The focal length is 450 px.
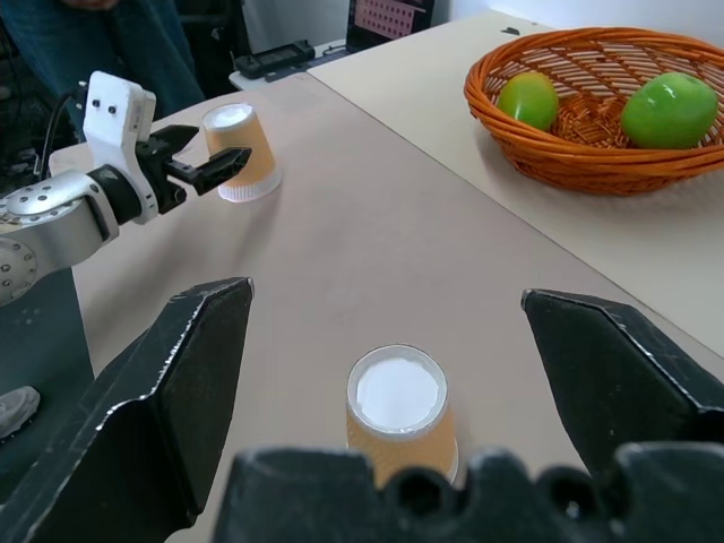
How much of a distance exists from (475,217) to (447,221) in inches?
1.06

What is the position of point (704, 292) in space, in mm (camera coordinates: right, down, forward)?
(262, 19, 343)

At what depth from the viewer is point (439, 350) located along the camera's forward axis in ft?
1.075

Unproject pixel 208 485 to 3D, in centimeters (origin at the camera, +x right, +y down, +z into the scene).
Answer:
(-2.5, 3.6, 7.3)

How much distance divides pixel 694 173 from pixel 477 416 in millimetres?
261

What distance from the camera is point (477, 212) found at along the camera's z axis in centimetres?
43.2

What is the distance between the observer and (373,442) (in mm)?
217

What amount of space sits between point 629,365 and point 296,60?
1.299m

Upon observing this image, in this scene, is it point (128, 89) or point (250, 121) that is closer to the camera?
point (128, 89)

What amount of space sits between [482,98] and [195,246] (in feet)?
1.025

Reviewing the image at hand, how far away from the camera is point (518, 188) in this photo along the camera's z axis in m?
0.451

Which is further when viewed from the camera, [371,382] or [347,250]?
[347,250]

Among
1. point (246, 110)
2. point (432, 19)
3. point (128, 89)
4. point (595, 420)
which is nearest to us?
point (595, 420)

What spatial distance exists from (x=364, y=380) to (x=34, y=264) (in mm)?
246

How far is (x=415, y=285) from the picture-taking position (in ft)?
1.224

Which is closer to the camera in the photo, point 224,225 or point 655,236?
point 655,236

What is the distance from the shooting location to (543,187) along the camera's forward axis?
17.64 inches

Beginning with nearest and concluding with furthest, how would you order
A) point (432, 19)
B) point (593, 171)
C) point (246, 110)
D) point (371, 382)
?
point (371, 382), point (593, 171), point (246, 110), point (432, 19)

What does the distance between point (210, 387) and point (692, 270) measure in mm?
407

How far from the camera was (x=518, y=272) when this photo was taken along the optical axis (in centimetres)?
37.5

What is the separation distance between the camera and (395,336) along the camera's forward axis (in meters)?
0.339

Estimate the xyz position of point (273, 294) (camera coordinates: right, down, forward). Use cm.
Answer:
(-7.5, 2.2, 37.8)

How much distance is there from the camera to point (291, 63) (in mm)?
1214
